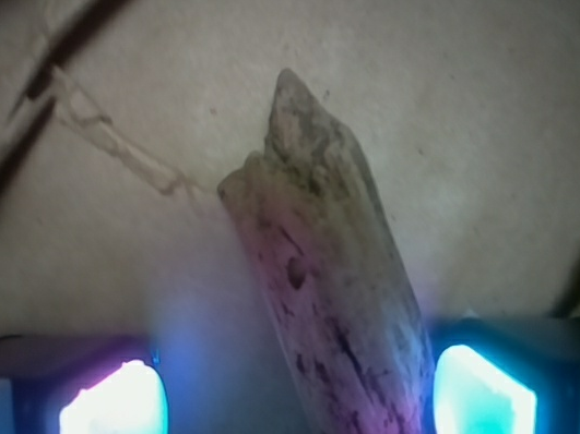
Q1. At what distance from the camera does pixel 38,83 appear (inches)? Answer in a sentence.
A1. From where the picture was taken, pixel 38,83 is about 3.0in away.

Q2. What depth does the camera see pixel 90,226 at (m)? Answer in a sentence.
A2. Pixel 90,226 lies at roughly 0.079m from the camera.

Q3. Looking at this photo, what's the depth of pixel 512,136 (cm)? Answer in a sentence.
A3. In camera coordinates, pixel 512,136 has a depth of 8.1cm.

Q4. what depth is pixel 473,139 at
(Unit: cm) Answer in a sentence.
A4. From where the picture was taken, pixel 473,139 is about 8.1cm away.

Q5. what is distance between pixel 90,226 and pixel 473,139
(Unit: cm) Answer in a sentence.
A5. distance from pixel 90,226 to pixel 473,139 is roughly 8.9cm

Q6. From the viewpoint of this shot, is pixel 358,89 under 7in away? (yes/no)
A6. Yes.

